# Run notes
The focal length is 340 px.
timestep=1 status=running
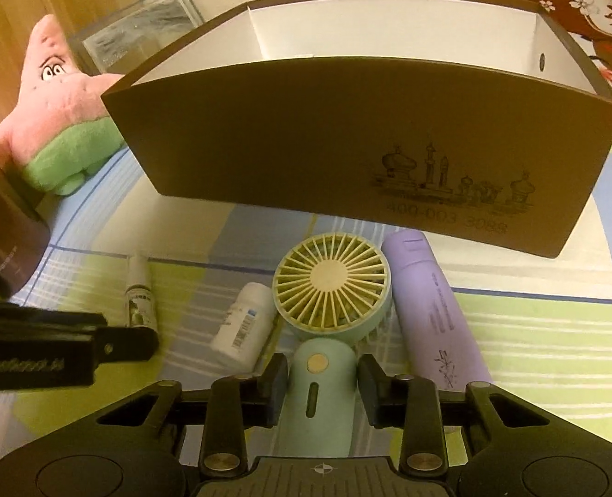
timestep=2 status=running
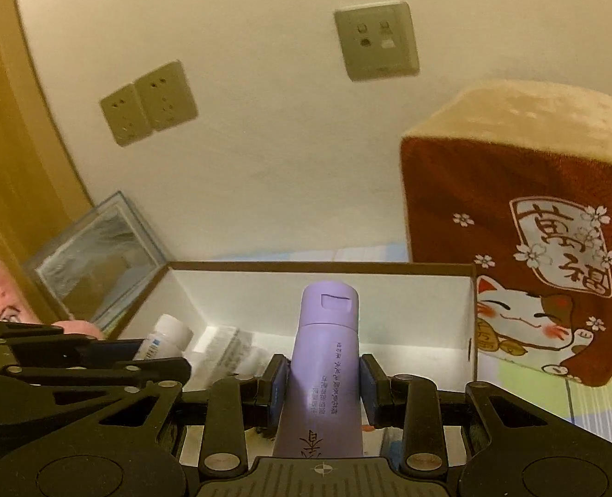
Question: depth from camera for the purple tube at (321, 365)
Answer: 12.2 centimeters

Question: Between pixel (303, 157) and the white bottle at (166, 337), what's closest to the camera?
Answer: the white bottle at (166, 337)

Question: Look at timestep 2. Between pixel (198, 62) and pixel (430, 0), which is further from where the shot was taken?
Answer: pixel (198, 62)

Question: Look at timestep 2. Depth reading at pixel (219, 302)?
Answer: 40.7 centimeters

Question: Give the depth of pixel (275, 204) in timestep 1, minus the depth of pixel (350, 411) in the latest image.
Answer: 15.0 centimeters

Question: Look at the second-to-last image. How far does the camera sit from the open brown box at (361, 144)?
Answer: 18.3 centimeters

